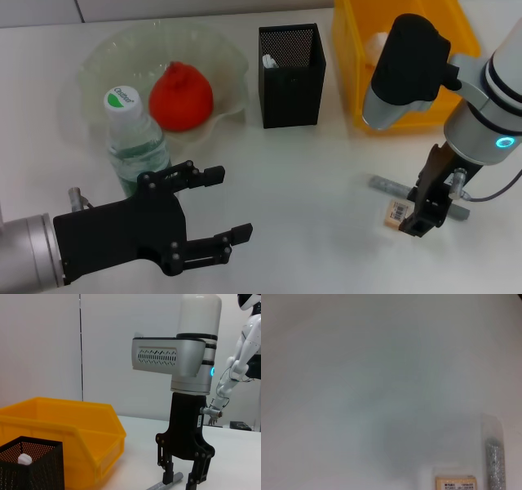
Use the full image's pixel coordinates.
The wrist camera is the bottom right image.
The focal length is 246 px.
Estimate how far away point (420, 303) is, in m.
0.232
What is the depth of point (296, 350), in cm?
22.5
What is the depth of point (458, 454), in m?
0.212
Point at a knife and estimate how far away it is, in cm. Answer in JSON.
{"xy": [496, 462], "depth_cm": 20.5}
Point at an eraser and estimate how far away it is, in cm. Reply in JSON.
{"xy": [455, 483], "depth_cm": 20.3}
